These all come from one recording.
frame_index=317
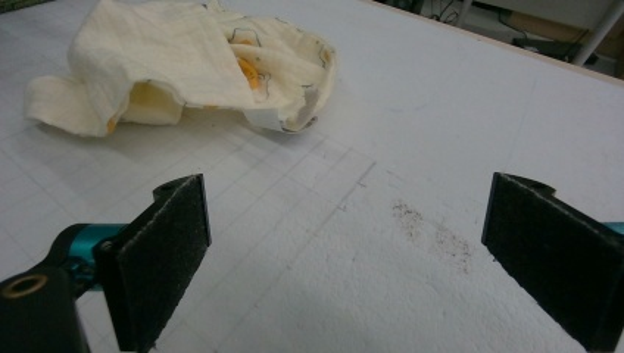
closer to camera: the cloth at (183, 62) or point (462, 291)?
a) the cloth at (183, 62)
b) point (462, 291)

b

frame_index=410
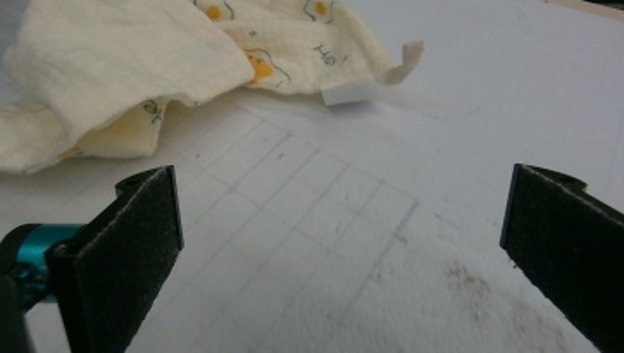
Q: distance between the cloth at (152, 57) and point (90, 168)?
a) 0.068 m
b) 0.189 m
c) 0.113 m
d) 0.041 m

a

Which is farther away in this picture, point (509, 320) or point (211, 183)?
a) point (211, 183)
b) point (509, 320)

a

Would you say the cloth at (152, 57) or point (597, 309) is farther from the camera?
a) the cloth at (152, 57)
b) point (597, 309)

a

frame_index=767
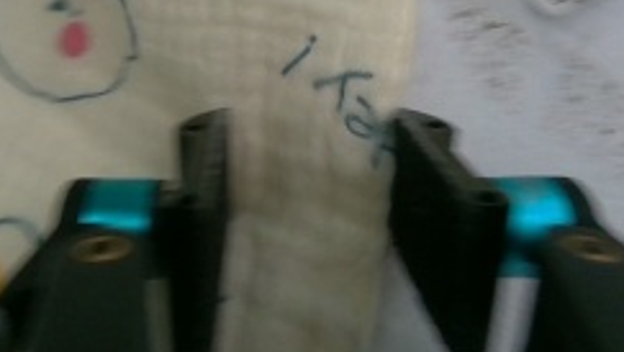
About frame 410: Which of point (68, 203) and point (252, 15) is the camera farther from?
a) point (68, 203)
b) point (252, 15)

b

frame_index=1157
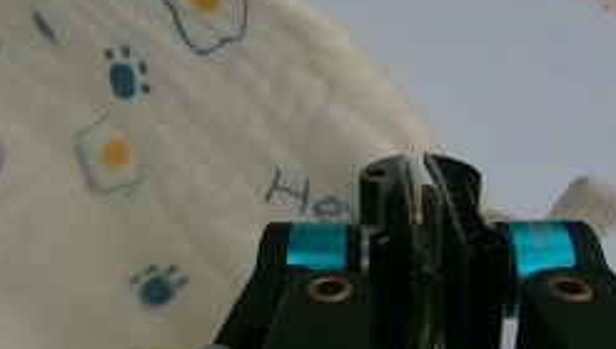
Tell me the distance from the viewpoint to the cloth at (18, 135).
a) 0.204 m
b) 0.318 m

a

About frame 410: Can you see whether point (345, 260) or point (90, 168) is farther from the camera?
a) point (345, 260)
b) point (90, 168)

b

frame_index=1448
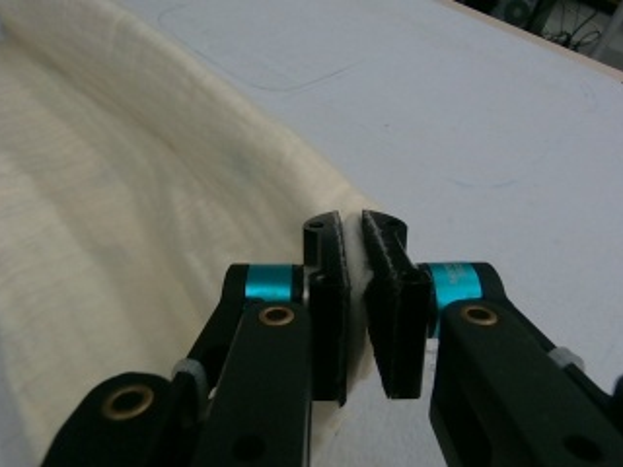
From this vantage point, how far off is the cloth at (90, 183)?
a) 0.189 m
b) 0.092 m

a

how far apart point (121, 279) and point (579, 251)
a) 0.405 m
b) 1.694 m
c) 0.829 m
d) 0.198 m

d

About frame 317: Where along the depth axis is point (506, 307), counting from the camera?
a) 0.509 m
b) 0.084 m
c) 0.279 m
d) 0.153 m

d

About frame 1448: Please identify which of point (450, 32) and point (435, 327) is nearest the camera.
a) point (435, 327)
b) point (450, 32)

a

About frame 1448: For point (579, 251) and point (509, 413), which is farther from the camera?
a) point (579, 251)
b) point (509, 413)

a

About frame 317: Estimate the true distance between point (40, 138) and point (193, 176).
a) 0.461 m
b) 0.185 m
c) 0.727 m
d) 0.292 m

b

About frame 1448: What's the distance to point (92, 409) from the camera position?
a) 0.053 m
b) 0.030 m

a

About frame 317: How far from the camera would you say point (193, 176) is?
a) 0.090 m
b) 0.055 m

a

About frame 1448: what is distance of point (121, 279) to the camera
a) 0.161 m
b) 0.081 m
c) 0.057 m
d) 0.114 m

a

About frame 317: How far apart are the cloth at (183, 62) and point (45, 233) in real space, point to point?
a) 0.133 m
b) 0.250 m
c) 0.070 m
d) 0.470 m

a

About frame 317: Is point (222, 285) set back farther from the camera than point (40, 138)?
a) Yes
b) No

b

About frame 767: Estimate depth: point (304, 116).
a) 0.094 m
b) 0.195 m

a

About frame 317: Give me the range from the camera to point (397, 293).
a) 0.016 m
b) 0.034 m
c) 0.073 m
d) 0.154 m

d

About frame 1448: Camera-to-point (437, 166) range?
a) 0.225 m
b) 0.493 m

a

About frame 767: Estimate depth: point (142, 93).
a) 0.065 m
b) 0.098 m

b

